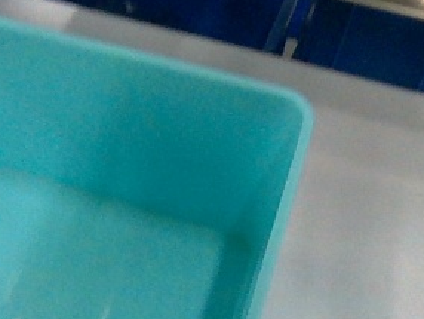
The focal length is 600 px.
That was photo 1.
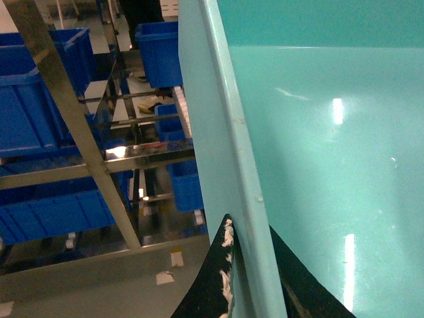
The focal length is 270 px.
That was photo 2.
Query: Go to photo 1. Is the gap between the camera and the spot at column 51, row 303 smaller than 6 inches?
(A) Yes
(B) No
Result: (B) No
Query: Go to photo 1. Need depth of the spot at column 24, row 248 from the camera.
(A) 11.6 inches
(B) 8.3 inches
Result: (A) 11.6 inches
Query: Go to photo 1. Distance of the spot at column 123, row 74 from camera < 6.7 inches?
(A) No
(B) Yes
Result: (A) No
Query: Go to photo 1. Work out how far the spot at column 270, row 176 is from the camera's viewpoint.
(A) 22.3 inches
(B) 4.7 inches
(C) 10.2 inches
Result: (C) 10.2 inches
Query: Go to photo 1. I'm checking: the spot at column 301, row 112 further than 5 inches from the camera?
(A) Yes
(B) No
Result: (A) Yes
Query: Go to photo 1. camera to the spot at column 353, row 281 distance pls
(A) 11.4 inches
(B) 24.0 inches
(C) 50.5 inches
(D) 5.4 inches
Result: (A) 11.4 inches
